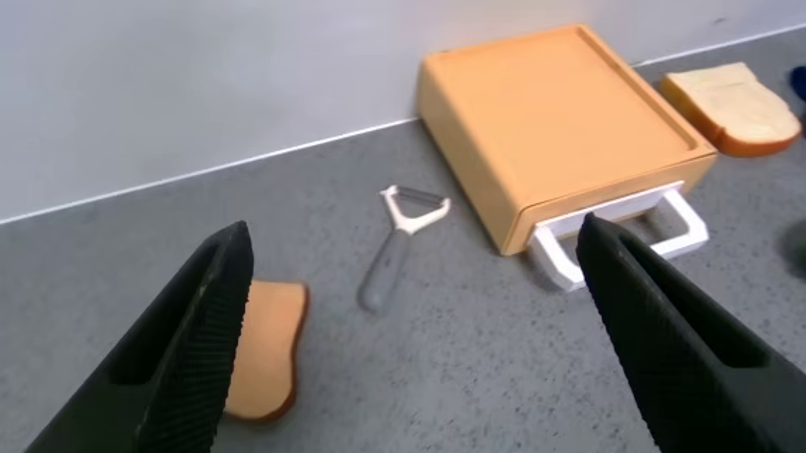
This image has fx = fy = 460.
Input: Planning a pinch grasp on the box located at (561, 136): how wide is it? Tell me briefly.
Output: Roughly 8.0 in.
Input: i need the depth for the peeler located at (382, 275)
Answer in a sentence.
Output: The camera is 15.5 in from the peeler located at (382, 275).
